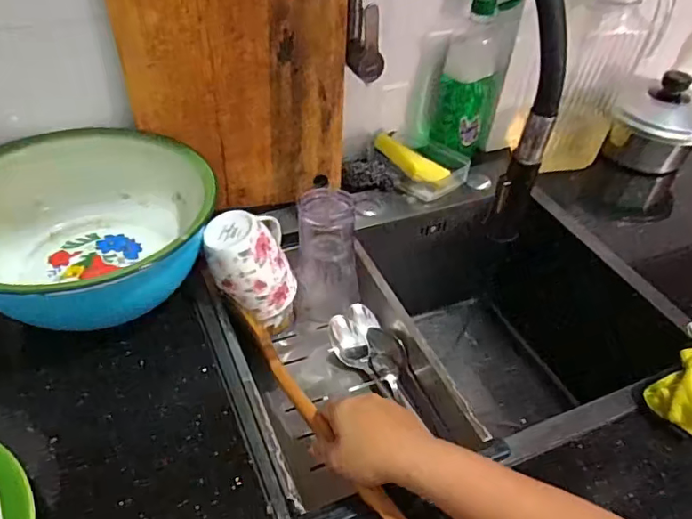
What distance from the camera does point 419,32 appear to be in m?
0.79

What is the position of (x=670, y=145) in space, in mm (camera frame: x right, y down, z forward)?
(483, -165, 841)

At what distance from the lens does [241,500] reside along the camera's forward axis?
438mm

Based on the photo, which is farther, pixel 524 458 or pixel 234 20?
pixel 234 20

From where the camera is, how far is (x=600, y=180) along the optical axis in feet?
2.89

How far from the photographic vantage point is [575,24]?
0.76m

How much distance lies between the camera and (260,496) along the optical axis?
0.44 m

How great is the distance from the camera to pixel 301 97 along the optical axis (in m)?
0.68

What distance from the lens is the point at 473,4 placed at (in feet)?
2.44

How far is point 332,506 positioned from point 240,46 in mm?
493

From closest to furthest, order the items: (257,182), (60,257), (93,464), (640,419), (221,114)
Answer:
(93,464), (640,419), (60,257), (221,114), (257,182)

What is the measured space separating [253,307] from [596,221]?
619mm

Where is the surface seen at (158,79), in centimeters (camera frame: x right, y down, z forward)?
(-20.8, -19.5, 61.8)

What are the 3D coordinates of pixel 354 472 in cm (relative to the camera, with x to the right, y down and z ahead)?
(0.6, 16.5, 40.1)

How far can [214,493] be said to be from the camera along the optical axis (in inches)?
17.40

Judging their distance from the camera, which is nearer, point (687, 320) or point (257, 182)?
point (687, 320)

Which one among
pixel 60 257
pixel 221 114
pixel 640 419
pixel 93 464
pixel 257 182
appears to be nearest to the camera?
pixel 93 464

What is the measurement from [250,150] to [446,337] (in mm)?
444

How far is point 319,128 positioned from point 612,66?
16.12 inches

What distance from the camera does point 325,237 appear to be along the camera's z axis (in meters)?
0.61

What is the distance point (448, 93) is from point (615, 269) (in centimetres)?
33.0

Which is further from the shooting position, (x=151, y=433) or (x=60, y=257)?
(x=60, y=257)

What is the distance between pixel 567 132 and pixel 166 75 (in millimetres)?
578
